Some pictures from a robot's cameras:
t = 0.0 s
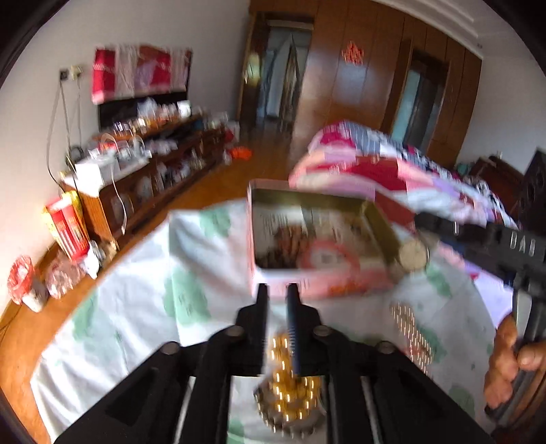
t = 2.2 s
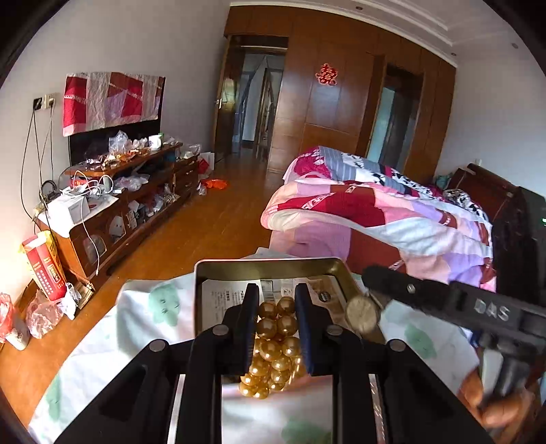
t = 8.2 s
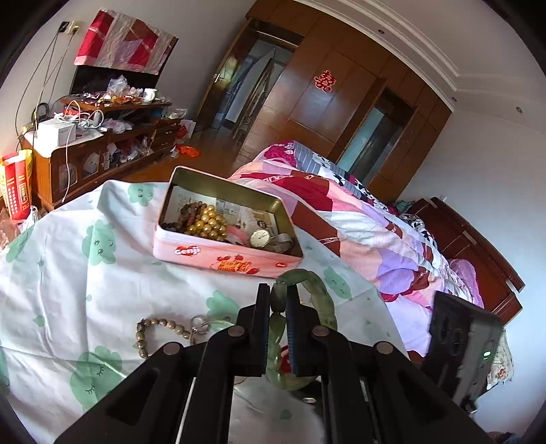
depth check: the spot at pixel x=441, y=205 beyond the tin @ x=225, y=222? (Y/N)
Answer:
Y
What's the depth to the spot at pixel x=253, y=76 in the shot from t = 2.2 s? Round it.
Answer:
roughly 305 centimetres
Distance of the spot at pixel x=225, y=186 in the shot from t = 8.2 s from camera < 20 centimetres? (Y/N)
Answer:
N
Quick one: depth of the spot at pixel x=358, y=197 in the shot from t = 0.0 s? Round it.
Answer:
roughly 32 centimetres
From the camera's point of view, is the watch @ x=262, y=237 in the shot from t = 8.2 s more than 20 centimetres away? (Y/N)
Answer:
Y
